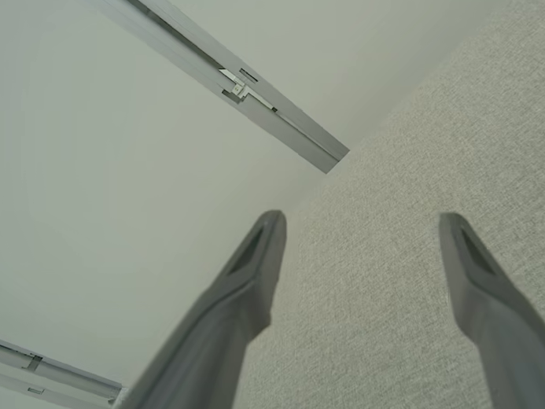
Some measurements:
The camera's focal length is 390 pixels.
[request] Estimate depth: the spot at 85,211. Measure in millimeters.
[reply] roughly 912 millimeters
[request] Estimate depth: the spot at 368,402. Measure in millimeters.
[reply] roughly 217 millimeters
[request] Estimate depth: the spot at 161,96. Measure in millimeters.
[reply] roughly 748 millimeters
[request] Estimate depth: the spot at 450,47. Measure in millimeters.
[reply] roughly 624 millimeters
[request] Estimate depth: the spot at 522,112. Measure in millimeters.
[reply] roughly 228 millimeters
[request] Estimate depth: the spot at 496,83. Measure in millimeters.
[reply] roughly 268 millimeters
